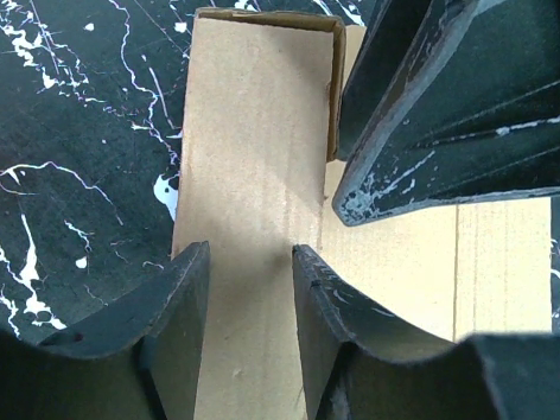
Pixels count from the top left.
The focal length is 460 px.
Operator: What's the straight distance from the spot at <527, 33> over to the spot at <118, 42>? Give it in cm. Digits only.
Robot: 20.4
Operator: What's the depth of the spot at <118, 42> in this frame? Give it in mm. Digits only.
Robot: 242
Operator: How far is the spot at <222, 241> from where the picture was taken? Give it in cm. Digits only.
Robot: 15.4
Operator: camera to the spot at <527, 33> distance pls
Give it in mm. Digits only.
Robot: 105
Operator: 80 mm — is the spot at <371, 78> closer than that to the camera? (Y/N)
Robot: N.
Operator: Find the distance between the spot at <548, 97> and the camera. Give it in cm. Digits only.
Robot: 11.4
